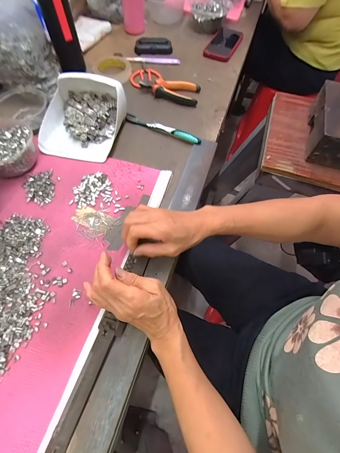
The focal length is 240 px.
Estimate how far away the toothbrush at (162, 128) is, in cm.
53.2
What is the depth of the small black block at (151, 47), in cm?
70.0
